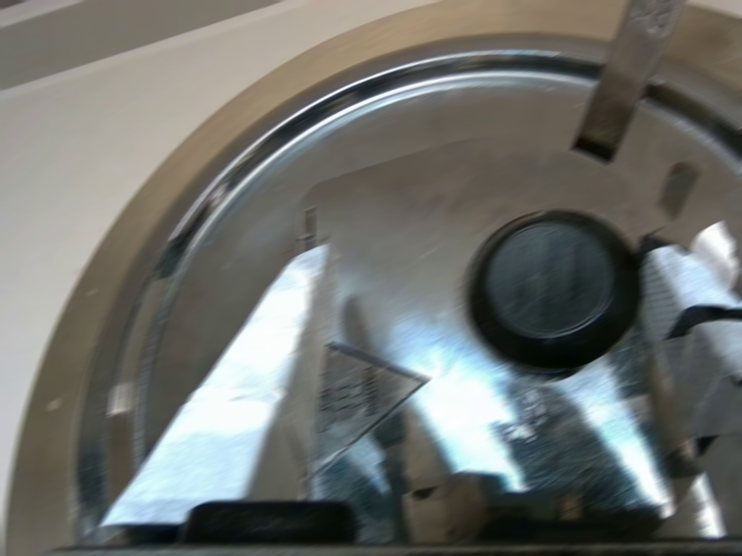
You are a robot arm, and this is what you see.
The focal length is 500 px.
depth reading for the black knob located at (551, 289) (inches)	4
